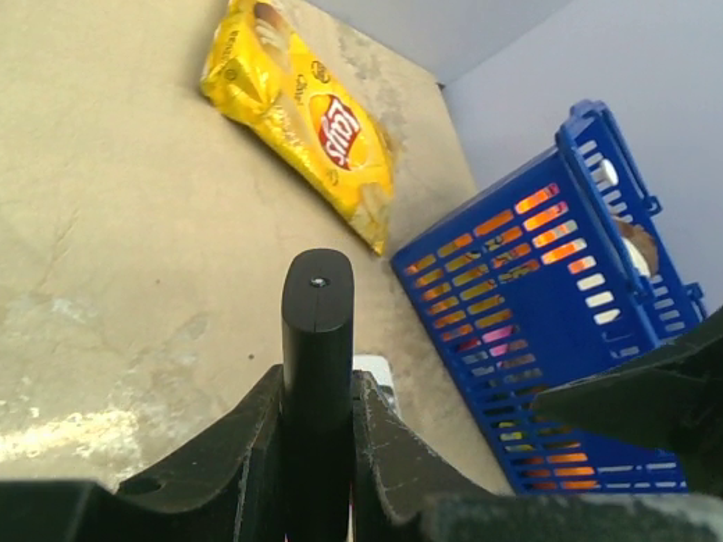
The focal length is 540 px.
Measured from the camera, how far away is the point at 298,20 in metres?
0.594

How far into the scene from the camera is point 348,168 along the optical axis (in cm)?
51.2

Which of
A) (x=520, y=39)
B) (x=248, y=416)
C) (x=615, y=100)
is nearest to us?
(x=248, y=416)

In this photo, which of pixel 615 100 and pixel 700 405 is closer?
pixel 700 405

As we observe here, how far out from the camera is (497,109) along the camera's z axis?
0.856 meters

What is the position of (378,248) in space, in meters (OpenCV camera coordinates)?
(0.016, -0.021, 0.518)

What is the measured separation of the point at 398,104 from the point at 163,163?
41.1cm

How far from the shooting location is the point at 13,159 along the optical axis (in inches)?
11.62

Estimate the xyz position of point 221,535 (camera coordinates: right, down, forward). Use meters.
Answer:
(-0.017, 0.032, 0.063)

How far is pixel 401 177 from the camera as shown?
0.639m

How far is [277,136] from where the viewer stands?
1.456 ft

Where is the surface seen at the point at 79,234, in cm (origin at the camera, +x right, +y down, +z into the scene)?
(-16.2, -2.1, 30.8)

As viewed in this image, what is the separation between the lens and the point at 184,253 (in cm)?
36.0

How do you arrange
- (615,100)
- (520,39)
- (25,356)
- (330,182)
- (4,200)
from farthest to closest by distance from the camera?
(520,39) > (615,100) > (330,182) > (4,200) > (25,356)

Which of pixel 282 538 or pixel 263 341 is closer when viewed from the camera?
pixel 282 538

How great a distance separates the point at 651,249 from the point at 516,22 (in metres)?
0.415

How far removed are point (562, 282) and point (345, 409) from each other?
0.391 m

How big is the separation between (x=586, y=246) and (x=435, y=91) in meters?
0.482

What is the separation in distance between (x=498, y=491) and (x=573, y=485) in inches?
2.89

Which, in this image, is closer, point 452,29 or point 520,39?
point 452,29

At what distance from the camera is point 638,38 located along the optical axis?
0.738m

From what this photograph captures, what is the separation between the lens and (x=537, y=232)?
45.3 centimetres

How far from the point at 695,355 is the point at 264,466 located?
0.235 m
